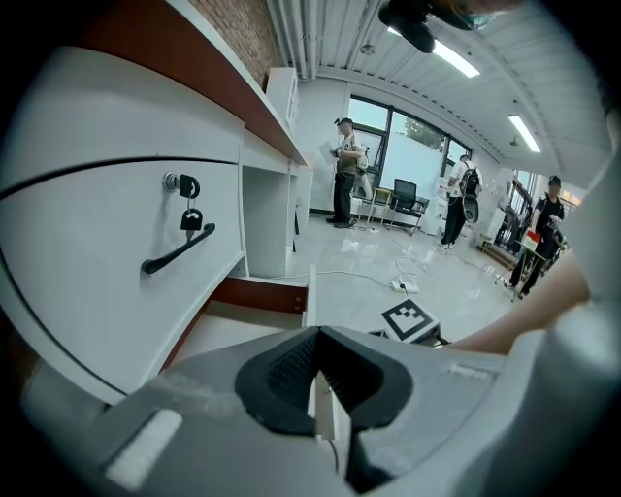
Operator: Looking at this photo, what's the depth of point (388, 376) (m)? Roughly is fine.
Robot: 0.05 m
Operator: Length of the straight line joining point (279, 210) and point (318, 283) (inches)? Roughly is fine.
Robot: 21 in
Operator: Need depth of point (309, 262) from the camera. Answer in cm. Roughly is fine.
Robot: 119 cm
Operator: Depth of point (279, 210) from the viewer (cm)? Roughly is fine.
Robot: 76 cm
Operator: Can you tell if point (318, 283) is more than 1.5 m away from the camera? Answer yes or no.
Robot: no
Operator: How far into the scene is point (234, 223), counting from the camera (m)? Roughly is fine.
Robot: 0.26 m
